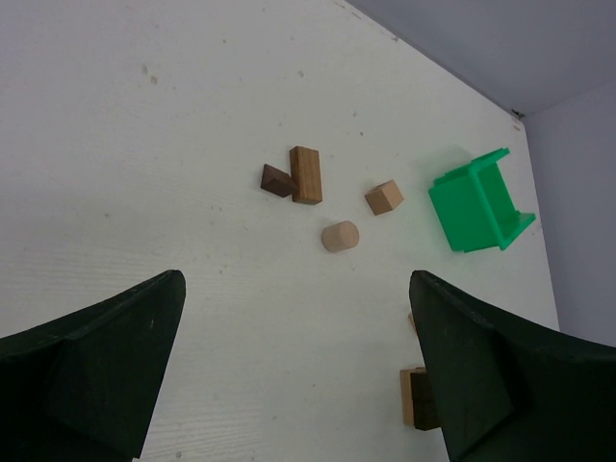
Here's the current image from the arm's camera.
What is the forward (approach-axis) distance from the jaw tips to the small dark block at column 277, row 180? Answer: 20.2 cm
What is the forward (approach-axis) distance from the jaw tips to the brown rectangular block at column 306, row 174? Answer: 23.0 cm
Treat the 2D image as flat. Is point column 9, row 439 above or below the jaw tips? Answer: Below
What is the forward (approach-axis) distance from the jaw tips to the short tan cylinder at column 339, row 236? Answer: 17.8 cm
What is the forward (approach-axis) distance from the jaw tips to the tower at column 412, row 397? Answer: 6.7 cm
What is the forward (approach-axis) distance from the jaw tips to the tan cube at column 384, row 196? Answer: 25.0 cm
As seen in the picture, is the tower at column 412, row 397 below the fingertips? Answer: Yes
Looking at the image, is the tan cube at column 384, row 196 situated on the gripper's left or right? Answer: Right
